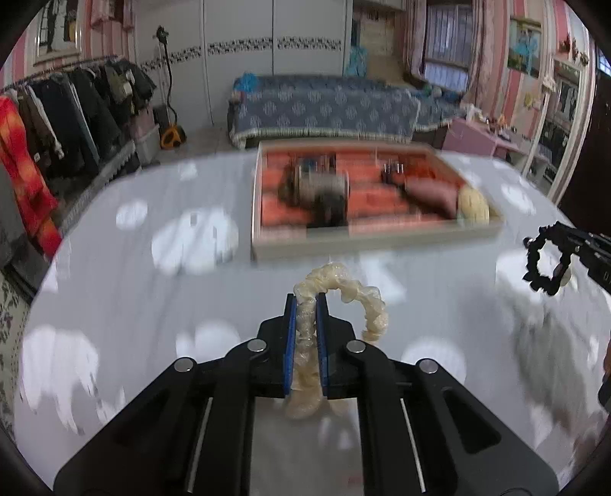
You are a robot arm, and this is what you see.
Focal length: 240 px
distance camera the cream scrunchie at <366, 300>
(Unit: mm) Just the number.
126
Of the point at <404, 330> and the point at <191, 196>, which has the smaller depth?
point at <404, 330>
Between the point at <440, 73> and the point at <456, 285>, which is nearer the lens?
point at <456, 285>
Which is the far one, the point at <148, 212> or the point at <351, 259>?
point at <148, 212>
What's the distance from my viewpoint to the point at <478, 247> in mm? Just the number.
252
